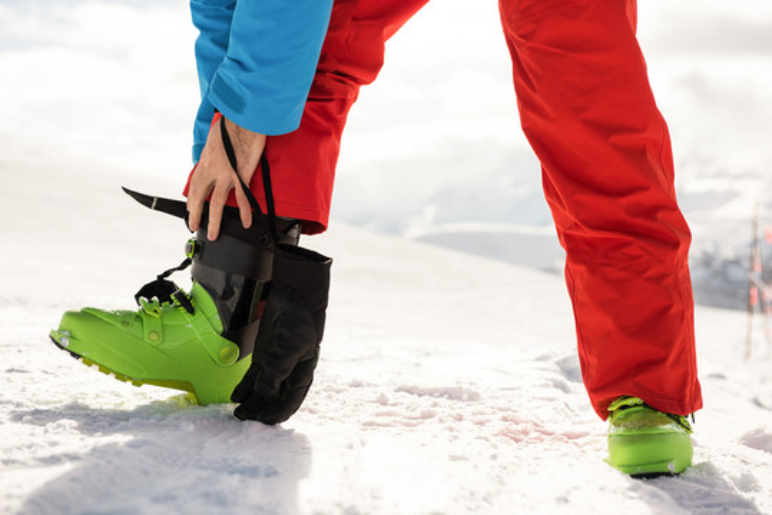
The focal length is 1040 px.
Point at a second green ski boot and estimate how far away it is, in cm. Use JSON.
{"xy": [648, 439], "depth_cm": 137.8}
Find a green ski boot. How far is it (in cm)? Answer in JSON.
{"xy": [188, 319], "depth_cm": 151.9}
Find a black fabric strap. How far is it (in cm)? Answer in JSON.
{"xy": [244, 185], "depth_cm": 143.2}
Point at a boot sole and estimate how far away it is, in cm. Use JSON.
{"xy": [125, 378], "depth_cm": 149.6}
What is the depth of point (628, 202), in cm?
145.2
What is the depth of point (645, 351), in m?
1.431
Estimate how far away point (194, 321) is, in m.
1.516
